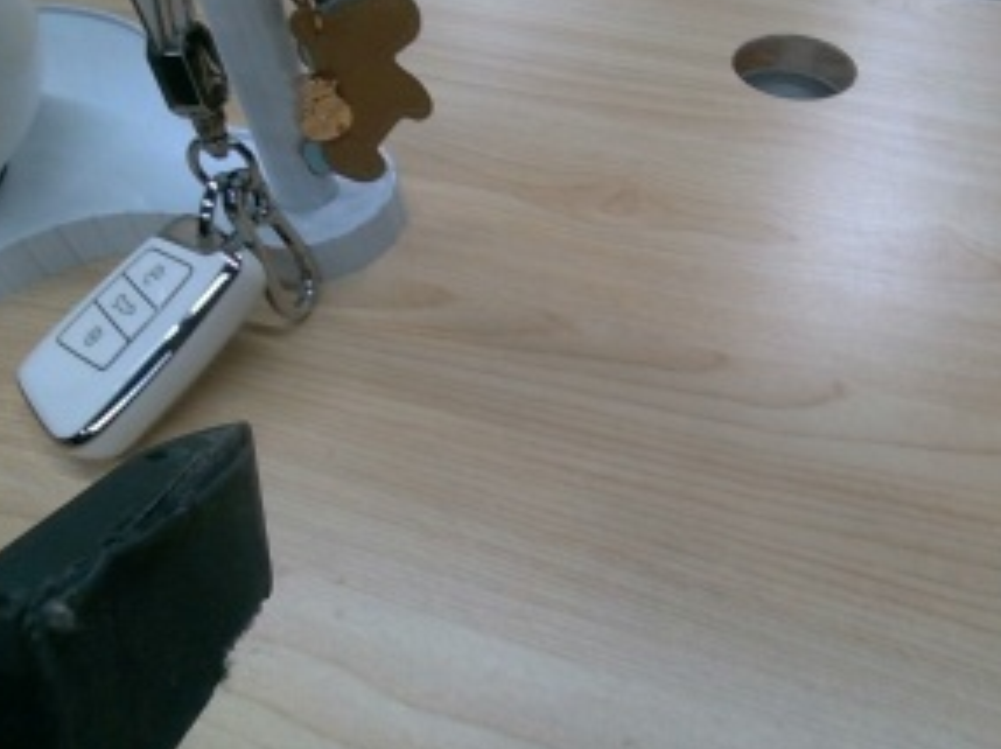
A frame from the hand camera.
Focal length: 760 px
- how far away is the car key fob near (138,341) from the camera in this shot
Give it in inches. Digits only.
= 7.3
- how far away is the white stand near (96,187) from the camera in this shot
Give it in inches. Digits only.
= 9.5
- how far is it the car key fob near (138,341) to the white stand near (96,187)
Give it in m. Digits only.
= 0.091
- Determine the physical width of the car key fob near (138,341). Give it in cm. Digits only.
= 3.5
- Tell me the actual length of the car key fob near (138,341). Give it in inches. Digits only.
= 2.5
